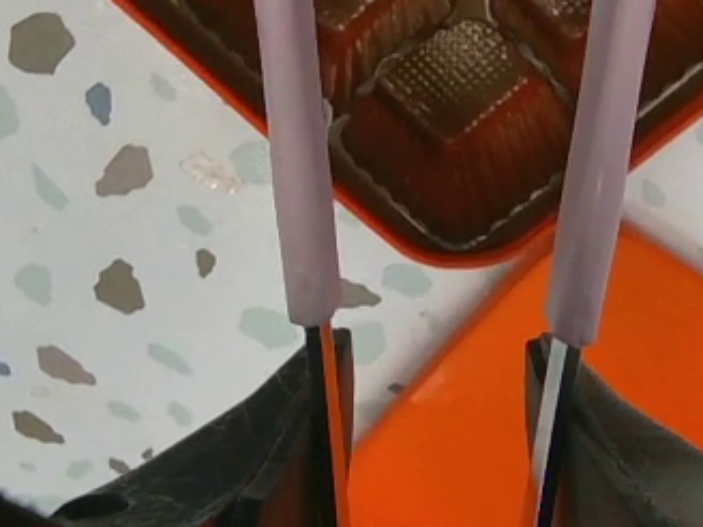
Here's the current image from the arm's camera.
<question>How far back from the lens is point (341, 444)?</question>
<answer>126 mm, roughly.</answer>
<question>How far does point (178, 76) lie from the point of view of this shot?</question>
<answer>230 mm or so.</answer>
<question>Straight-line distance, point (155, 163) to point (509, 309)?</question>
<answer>112 mm</answer>
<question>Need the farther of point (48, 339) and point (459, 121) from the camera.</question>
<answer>Point (48, 339) is the farther one.</answer>
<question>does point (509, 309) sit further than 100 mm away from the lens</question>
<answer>Yes</answer>
